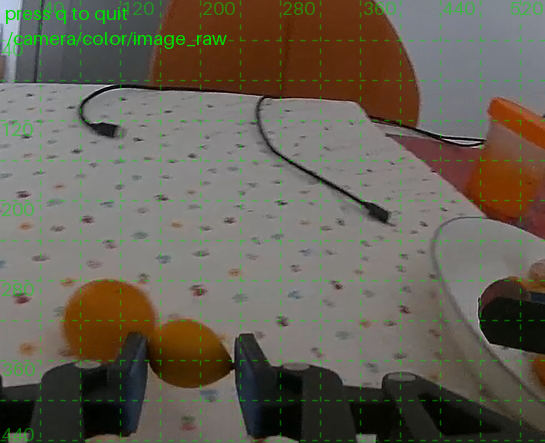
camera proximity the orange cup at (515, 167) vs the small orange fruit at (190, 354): the small orange fruit
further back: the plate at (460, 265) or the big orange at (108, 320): the plate
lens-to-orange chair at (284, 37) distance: 28.6 inches
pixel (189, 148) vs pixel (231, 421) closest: pixel (231, 421)
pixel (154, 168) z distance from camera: 13.0 inches
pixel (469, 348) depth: 8.9 inches
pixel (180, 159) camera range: 13.9 inches
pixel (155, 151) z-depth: 13.9 inches
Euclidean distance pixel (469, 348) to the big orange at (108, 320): 6.8 inches
